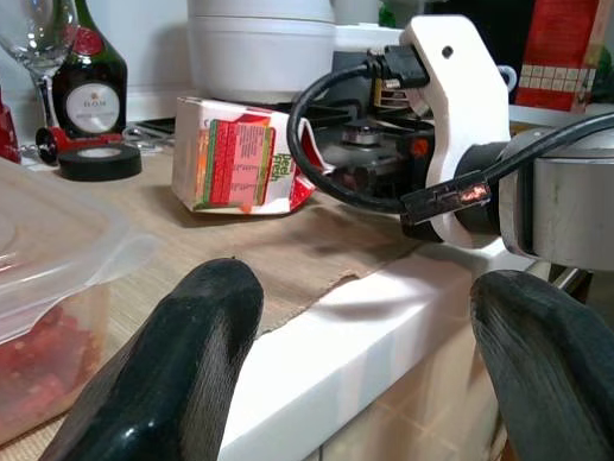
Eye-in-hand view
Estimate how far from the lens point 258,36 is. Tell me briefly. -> Depth: 56.0 cm.
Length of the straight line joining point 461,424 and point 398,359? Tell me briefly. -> Straight line: 22.1 cm.
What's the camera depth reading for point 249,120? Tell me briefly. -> 30.6 cm or so.
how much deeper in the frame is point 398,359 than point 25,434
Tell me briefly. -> Looks like 8.3 cm.
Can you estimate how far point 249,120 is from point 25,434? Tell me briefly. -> 21.0 cm
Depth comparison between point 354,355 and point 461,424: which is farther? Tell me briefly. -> point 461,424
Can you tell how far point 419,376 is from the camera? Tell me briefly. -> I'd say 29.5 cm.
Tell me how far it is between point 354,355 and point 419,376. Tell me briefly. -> Just about 10.7 cm.
